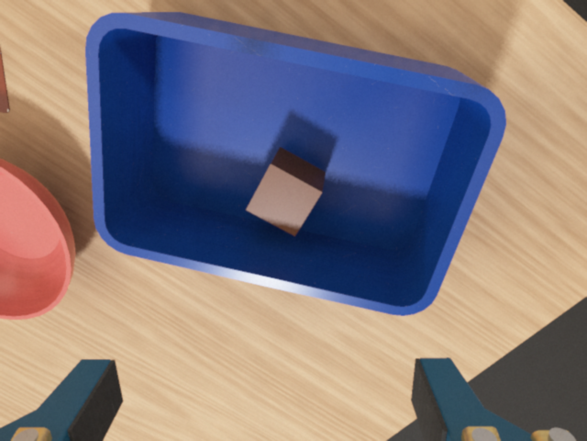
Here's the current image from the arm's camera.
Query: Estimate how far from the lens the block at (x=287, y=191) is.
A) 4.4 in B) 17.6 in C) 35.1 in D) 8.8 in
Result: D
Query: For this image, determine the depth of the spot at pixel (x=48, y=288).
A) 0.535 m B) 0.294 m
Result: B
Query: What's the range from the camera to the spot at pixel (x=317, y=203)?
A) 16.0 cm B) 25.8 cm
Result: B
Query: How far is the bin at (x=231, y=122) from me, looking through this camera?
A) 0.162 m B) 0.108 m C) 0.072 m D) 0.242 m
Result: D
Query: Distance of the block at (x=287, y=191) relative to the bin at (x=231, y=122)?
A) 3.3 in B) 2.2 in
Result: B
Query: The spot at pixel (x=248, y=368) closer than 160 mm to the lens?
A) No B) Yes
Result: A
